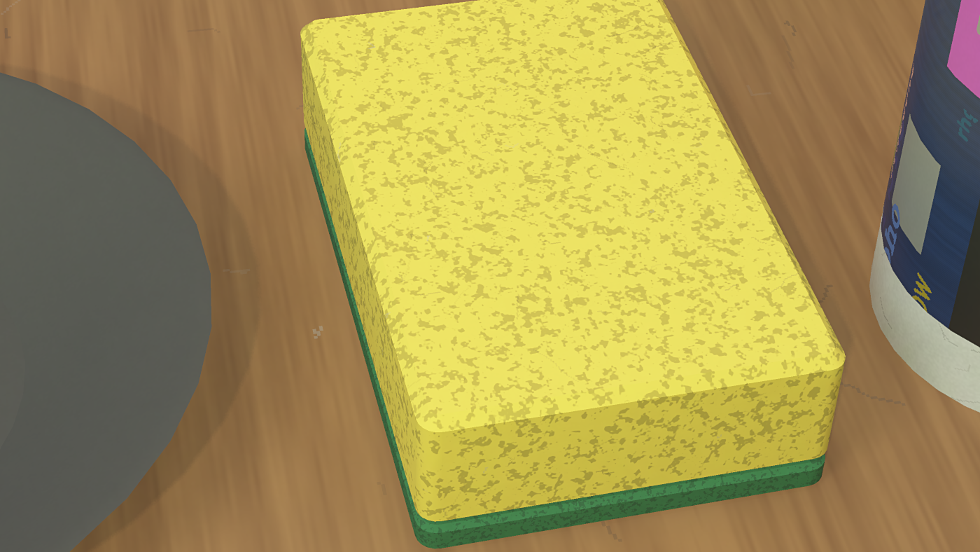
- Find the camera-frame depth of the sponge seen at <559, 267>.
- 36.7 cm.
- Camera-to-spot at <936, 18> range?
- 36.0 cm.
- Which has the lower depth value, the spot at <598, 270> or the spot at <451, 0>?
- The spot at <598, 270>.
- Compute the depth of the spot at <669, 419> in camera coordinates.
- 35.2 cm.
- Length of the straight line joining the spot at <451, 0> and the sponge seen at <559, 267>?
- 12.7 cm.
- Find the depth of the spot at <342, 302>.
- 40.5 cm.
